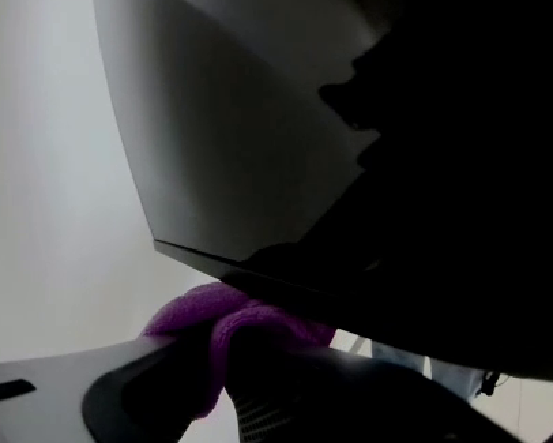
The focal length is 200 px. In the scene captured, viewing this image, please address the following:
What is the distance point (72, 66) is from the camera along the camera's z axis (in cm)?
18.0

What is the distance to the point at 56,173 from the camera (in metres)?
0.195

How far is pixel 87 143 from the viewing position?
0.228 m

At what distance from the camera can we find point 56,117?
0.180m
